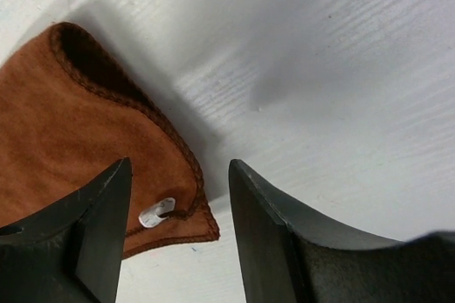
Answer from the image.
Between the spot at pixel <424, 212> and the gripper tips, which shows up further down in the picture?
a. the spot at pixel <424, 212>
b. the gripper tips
a
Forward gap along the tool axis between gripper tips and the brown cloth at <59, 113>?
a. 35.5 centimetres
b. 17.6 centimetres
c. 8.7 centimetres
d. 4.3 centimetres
d
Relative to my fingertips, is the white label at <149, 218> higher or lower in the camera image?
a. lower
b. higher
a
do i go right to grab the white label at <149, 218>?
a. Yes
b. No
b
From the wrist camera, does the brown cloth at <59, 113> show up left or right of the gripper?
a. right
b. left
b
